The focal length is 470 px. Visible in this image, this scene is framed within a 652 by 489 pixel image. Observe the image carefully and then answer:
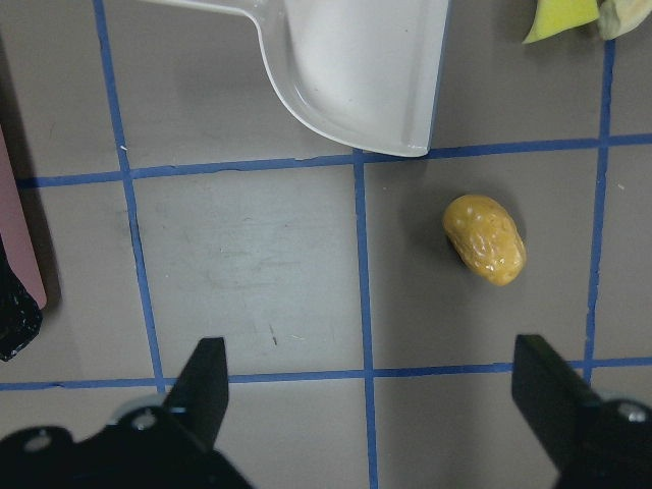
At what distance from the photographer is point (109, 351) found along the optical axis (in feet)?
1.677

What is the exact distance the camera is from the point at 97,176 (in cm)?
48.3

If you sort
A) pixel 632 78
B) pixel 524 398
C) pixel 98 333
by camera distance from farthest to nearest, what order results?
pixel 98 333 > pixel 632 78 > pixel 524 398

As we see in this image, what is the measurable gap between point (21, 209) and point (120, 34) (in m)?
0.203

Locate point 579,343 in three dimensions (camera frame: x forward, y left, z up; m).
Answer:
(0.492, -0.260, -0.105)

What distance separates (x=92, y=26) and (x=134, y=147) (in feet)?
0.397

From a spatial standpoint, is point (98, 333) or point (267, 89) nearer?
point (267, 89)

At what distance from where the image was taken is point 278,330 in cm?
50.1

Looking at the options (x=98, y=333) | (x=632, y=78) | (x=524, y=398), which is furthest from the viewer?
(x=98, y=333)

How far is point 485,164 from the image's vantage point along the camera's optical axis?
472 mm

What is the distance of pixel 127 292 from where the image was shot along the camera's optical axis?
50.1cm

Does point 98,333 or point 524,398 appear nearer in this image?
point 524,398

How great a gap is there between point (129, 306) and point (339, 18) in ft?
1.177

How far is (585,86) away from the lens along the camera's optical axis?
45.4 cm

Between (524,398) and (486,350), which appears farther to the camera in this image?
(486,350)

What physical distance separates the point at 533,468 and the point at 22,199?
61.3 centimetres

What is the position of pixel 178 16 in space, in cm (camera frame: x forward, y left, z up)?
(45.5, 14.7, 21.9)

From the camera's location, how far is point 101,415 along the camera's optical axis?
52.0 centimetres

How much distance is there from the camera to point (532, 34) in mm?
409

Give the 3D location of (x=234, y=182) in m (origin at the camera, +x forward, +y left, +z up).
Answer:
(0.480, 0.097, 0.062)

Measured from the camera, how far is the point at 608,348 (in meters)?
0.491

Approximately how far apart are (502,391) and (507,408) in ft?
0.064

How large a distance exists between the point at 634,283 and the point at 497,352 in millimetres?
155
